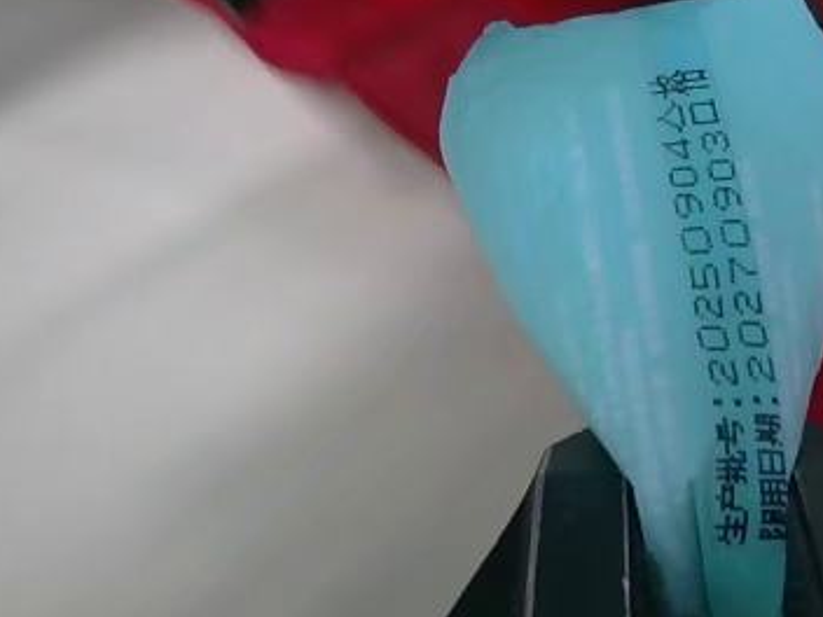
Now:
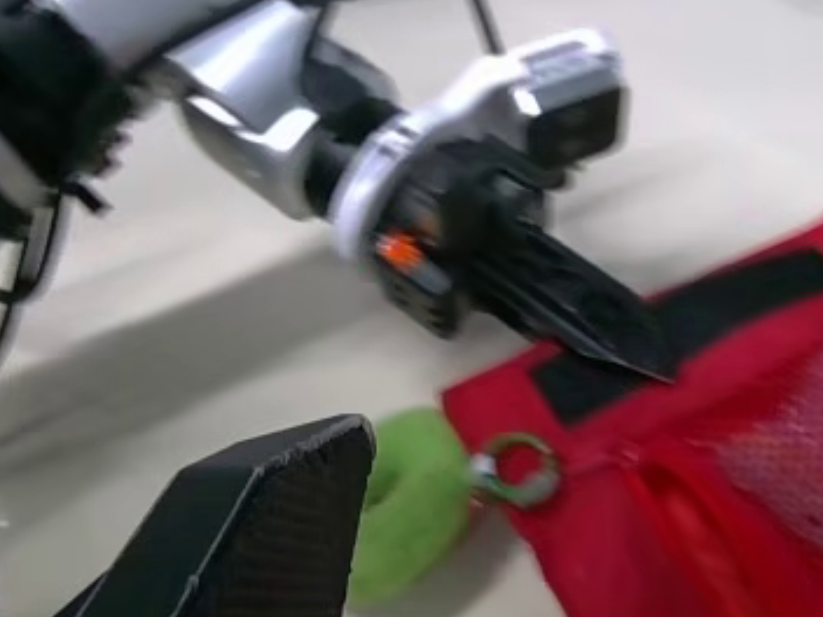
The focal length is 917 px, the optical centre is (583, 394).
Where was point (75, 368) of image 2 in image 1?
out of view
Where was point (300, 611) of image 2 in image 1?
on the gripper
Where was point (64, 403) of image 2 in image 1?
out of view
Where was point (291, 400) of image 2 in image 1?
out of view
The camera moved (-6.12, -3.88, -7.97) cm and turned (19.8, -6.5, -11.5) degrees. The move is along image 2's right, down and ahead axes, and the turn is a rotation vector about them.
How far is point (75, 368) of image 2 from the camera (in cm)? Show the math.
Same point in image 1: out of view, so can't triangulate
Depth ≈ 34.8 cm
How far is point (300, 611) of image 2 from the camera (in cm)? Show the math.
Same point in image 1: it moves with the camera, so can't triangulate
Depth ≈ 7.8 cm
